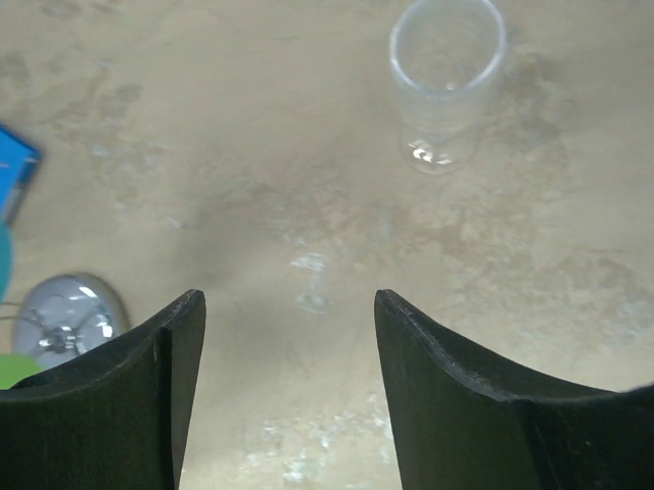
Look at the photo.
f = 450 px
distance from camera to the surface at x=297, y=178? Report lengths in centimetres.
44.3 cm.
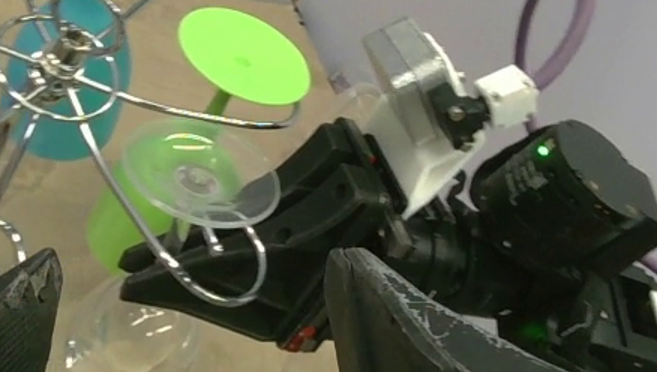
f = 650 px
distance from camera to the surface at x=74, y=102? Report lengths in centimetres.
26.5 cm.
